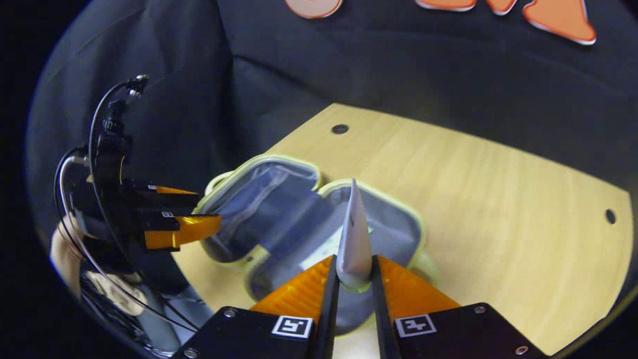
The distance from the camera to the surface at (254, 62) is 79.6 centimeters.
The distance from the camera to the surface at (495, 147) is 45.8 centimeters.
The distance from the camera to the open suitcase at (266, 167) is 51.1 centimeters.
The distance from the camera to the surface at (488, 260) is 28.7 centimeters.
The distance from the camera to the surface at (421, 46) is 38.6 centimeters.
The distance from the camera to the surface at (227, 45) is 76.9 centimeters.
From the viewpoint of this photo, the surface at (458, 14) is 26.0 centimeters away.
The actual distance between the surface at (323, 251) and the open suitcase at (266, 167) is close to 25.9 centimeters.
